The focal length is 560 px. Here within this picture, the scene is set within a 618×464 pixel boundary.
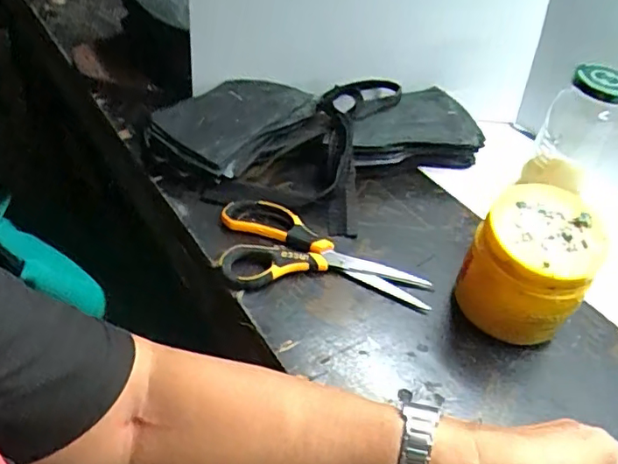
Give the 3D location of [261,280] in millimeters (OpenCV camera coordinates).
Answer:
(-41, 42, 484)

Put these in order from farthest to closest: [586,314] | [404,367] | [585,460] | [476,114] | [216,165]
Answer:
[476,114] > [216,165] > [586,314] > [404,367] > [585,460]

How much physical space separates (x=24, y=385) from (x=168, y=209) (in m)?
0.315

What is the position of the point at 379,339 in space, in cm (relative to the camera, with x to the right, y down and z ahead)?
(5.7, 8.7, 45.3)

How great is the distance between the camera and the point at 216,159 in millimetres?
574

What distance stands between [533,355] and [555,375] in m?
0.022

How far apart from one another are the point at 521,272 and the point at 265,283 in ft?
0.683

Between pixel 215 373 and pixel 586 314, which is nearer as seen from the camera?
pixel 215 373

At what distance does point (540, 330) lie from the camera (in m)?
0.442

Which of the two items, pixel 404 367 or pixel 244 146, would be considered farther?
pixel 244 146

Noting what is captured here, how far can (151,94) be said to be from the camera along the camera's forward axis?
680 millimetres

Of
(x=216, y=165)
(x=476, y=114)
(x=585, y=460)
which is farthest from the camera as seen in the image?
(x=476, y=114)

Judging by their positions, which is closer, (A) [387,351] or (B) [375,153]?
(A) [387,351]

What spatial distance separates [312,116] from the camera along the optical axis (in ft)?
2.103

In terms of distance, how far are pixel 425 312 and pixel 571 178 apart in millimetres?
266

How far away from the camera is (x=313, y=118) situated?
64.2cm

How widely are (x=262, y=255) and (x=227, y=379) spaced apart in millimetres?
177

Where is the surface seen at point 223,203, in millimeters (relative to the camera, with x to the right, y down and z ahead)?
(-85, -28, 556)

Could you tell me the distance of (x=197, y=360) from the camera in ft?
1.149

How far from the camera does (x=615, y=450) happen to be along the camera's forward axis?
0.332 metres

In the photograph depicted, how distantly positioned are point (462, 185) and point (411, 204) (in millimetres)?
103

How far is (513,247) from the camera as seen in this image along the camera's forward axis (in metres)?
0.417

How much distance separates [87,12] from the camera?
88.8cm
